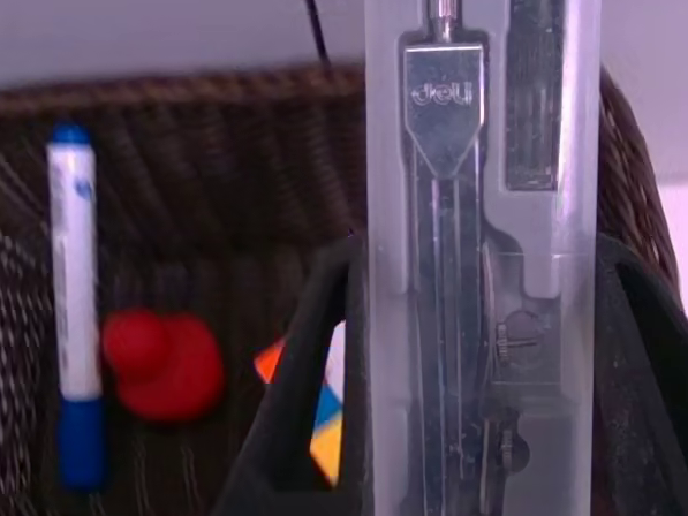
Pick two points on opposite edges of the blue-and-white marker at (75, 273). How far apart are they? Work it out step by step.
Physical size ~ 14.7 cm
Opposite edges: (70, 124), (83, 490)
Apparent size = sqrt((83 - 70)**2 + (490 - 124)**2) = 366 px
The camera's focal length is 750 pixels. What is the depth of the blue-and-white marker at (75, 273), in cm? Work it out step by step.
Distance from the camera = focal length * physical size / apparent size = 750 * 14.7 / 366 = 30.1 cm
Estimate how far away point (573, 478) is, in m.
0.119
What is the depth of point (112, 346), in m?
0.297
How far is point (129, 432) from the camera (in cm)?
32.9
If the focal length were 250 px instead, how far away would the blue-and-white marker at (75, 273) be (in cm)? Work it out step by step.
Distance from the camera = focal length * physical size / apparent size = 250 * 14.7 / 366 = 10.0 cm
